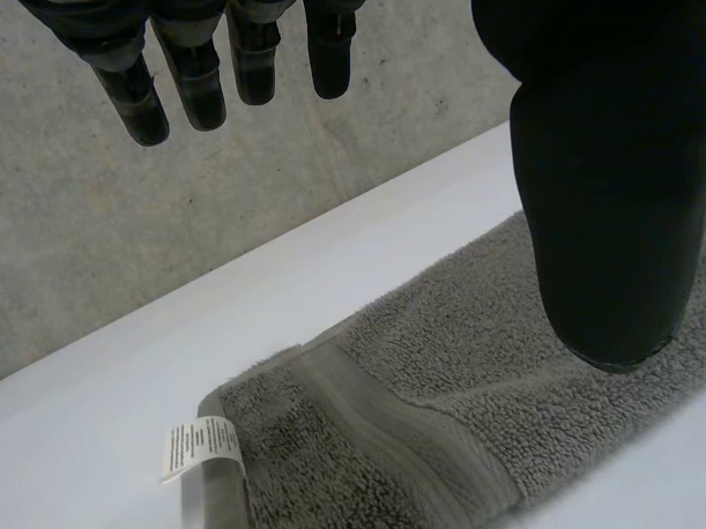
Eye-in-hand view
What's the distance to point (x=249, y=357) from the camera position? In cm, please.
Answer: 37.4 centimetres
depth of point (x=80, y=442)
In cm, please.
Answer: 35.5 centimetres
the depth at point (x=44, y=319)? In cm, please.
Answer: 58.3 centimetres
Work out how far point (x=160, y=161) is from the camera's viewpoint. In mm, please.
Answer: 591 millimetres
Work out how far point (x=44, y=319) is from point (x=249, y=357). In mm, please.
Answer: 379 millimetres
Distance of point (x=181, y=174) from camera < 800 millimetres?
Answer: yes
